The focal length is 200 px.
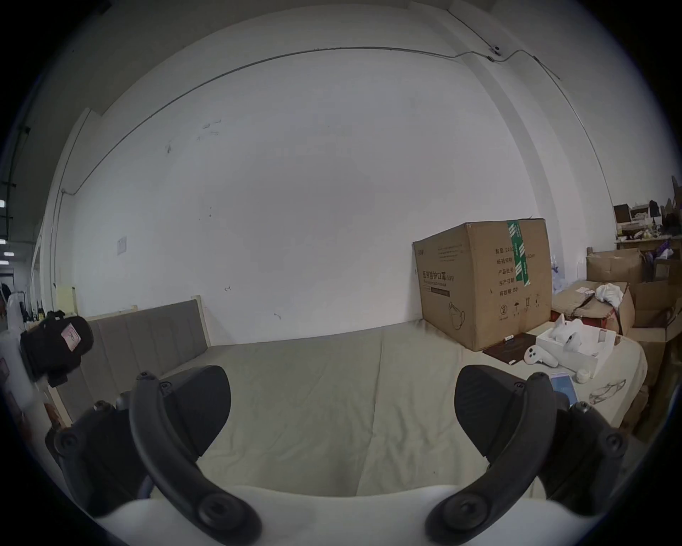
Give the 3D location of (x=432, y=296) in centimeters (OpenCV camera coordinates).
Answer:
(51.0, 13.2, 105.0)

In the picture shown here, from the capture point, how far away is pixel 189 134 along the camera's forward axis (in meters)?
1.229

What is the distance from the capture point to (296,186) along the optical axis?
1.239 metres

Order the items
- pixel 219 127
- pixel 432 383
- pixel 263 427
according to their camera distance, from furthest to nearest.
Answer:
pixel 219 127 > pixel 432 383 > pixel 263 427

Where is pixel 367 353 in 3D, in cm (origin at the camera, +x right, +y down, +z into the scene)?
(11.9, 36.0, 85.3)

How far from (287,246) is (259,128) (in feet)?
3.308

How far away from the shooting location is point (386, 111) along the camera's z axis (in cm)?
123.0

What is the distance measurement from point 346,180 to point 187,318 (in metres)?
1.387

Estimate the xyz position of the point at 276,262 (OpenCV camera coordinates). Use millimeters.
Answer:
(-413, -67, 1246)

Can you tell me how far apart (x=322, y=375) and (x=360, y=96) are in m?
1.913

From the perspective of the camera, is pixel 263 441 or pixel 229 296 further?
pixel 229 296

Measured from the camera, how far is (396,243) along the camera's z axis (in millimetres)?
1247

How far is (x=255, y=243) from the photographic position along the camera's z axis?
4.079ft

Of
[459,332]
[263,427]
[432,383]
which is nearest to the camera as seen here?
[263,427]

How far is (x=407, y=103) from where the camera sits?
1226 mm

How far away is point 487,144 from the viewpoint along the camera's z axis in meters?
1.230

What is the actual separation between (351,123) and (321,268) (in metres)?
1.099

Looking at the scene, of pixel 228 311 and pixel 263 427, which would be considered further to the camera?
pixel 228 311

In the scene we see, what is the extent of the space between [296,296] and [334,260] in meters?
0.330

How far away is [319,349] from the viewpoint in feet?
3.266

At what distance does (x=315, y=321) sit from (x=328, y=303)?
150 millimetres

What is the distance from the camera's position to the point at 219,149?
1.234 m

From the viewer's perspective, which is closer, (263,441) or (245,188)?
(263,441)
